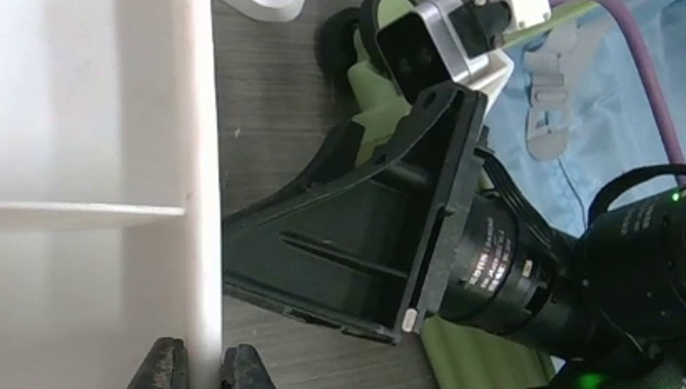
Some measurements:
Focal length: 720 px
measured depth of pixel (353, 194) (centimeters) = 27.4
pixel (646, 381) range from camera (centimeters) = 30.8
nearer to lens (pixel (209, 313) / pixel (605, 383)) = pixel (209, 313)
